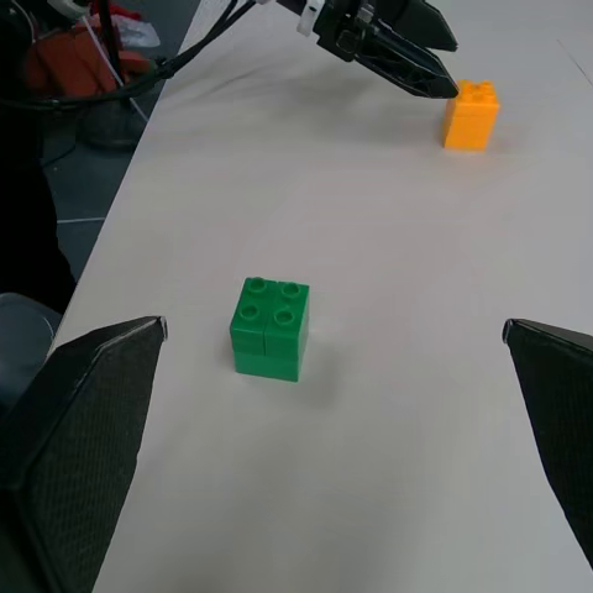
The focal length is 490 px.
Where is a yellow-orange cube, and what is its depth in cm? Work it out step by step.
Location: (470, 114)
Opposite edges: (446, 109), (493, 121)
Size in the image = √((493 − 446)² + (121 − 109)²) = 49 px
Real size ≈ 3.2 cm
Distance from the camera = focal length × real size / size in the image = 490 × 3.2 / 49 = 32.0 cm
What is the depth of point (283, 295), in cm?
20.7
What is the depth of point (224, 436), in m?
0.206
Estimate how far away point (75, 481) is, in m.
0.063
